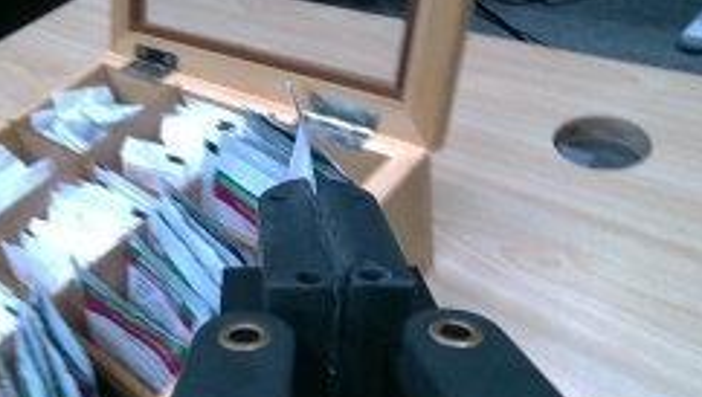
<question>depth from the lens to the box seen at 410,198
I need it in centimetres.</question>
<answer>It's roughly 27.4 cm from the lens.</answer>
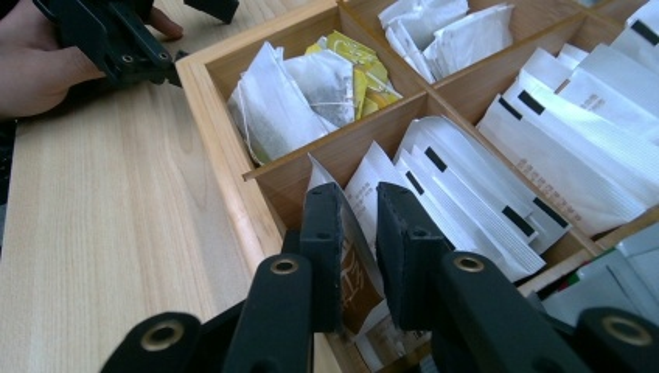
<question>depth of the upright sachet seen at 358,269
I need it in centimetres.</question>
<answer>It's roughly 9.6 cm from the lens.</answer>
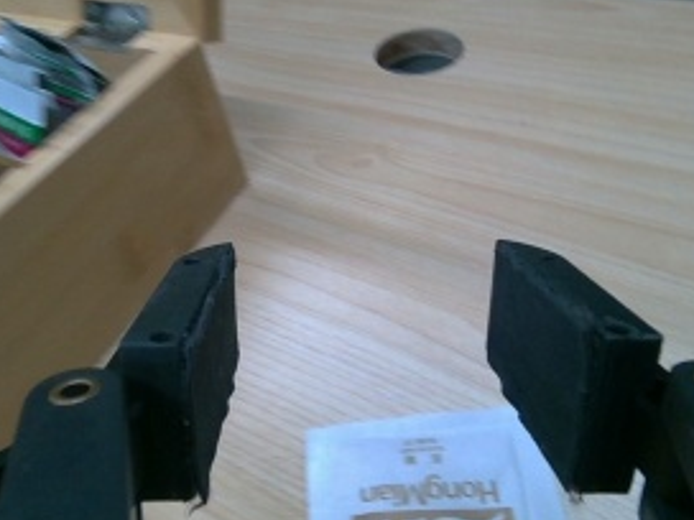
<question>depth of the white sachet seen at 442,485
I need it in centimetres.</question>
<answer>It's roughly 16.3 cm from the lens.</answer>
